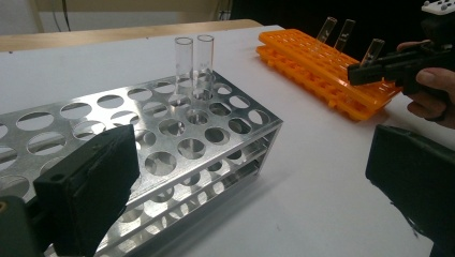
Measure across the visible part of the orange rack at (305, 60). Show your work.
Actual size ~ 24.5 cm
Edges: (261, 32), (381, 107)
Size in pixels = sqrt((381 - 261)**2 + (107 - 32)**2) = 142 px
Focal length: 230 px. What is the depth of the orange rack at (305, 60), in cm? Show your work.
Depth = focal length * actual size / size in pixels = 230 * 24.5 / 142 = 39.7 cm
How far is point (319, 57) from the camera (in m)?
0.409
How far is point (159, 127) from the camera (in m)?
0.164
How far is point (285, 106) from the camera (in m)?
0.359
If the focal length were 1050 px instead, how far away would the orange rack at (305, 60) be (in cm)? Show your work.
Depth = focal length * actual size / size in pixels = 1050 * 24.5 / 142 = 181.2 cm
